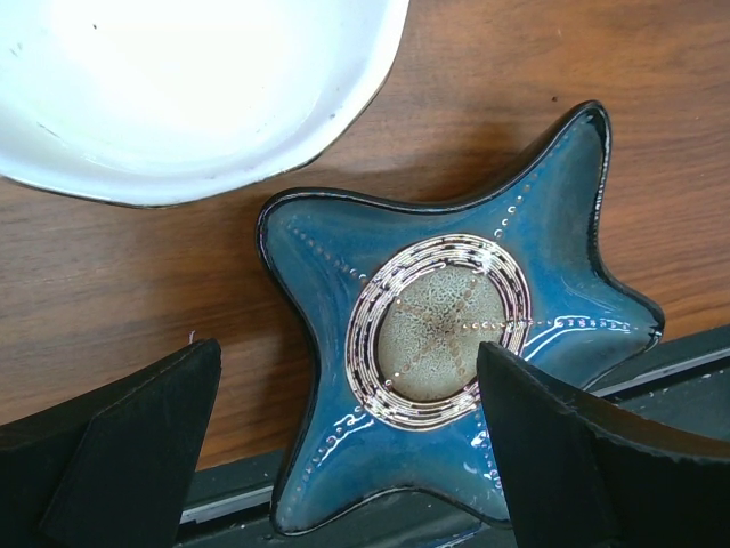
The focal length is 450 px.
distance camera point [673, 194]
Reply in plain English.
About 10.4 in.
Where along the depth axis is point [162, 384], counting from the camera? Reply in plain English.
I'd estimate 4.1 in.
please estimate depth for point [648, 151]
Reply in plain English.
I'd estimate 9.7 in.
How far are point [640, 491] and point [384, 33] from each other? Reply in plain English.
Looks like 3.0 in.
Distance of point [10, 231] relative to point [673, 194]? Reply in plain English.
My estimate is 12.9 in.
